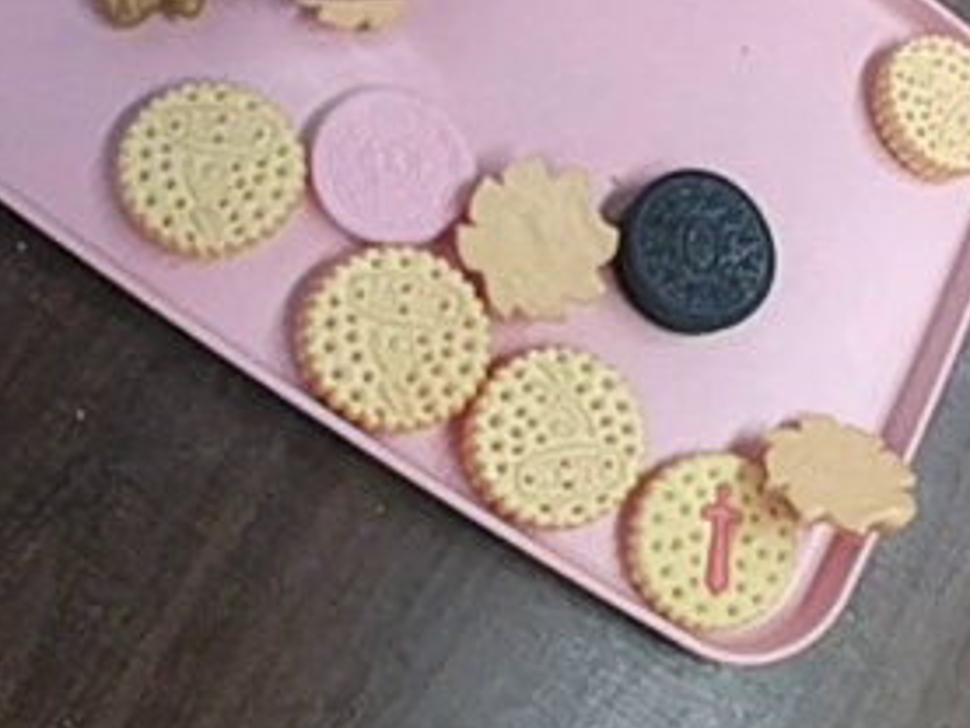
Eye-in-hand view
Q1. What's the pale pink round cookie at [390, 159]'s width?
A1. 4.4 cm

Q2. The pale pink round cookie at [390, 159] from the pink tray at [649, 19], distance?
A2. 9.4 cm

